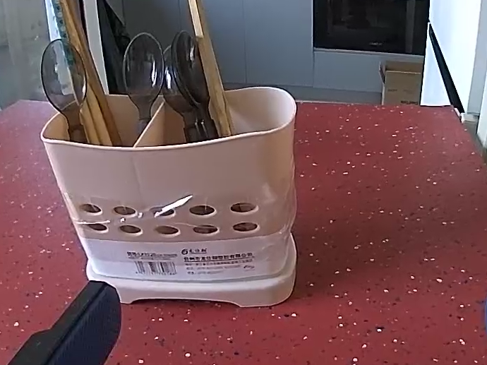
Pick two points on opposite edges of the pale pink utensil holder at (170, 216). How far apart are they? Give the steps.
Physical size: about 12.4 cm
Edges: (169, 110), (169, 298)
Size in the image = 298 - 110 = 188 px
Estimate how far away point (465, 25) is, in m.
0.658
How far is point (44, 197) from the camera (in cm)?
39.5
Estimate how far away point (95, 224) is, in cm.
24.6
